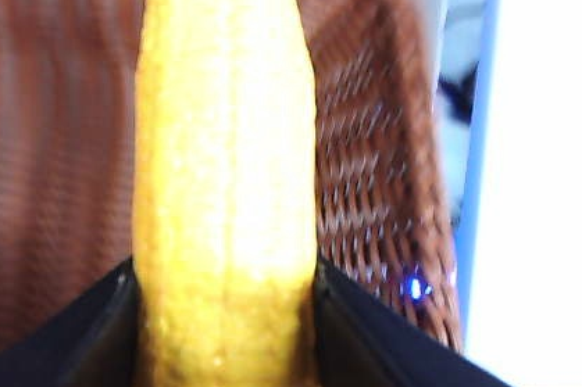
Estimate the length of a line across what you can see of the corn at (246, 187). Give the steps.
Actual span: about 3.4 cm
Edges: (134, 187), (316, 187)
Apparent span = 316 - 134 = 182 px
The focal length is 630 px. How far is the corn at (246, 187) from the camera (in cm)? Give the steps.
Distance = focal length * actual span / apparent span = 630 * 3.4 / 182 = 11.8 cm
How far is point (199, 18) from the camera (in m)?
0.114
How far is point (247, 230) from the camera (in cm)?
10.8
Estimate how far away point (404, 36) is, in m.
0.246
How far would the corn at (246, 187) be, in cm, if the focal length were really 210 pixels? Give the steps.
Distance = focal length * actual span / apparent span = 210 * 3.4 / 182 = 3.9 cm
